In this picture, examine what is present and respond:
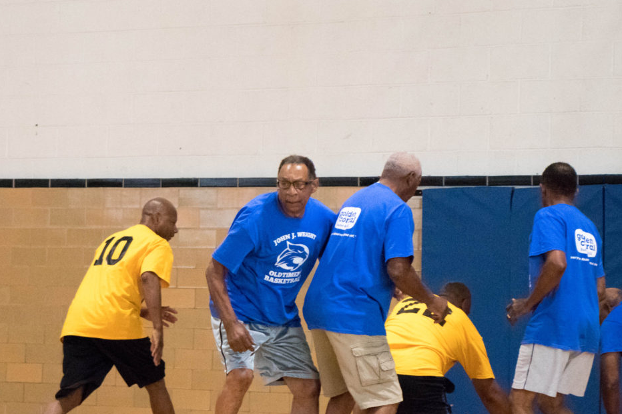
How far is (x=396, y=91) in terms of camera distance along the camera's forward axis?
17.2 m

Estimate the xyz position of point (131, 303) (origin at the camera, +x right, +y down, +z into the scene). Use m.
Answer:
(-1.05, 0.56, 13.97)

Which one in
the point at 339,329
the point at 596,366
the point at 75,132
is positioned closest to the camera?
the point at 339,329

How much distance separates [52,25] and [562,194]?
720 centimetres

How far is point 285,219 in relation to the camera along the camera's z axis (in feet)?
41.0

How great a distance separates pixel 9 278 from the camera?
18.7 metres

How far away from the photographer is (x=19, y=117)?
1902 centimetres

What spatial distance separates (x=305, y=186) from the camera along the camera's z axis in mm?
12303

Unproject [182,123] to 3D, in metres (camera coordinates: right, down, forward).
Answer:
(-0.98, -0.64, 18.21)

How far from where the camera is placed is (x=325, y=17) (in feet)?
57.8

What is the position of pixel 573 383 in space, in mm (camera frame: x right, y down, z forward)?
(1371, 923, 12504)

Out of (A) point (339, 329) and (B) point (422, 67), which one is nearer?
(A) point (339, 329)

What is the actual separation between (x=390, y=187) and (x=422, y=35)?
4.69 meters

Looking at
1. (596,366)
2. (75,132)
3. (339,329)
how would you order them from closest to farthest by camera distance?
(339,329), (596,366), (75,132)

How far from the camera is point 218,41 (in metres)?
18.1

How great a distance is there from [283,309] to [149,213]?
1866 millimetres

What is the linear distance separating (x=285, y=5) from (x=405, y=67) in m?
1.18

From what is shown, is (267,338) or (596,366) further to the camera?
(596,366)

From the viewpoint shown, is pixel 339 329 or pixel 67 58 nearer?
pixel 339 329

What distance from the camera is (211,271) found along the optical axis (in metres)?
12.4

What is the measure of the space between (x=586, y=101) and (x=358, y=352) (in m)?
4.90

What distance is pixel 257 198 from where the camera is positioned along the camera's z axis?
12.5 meters

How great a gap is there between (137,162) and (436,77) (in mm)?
2673
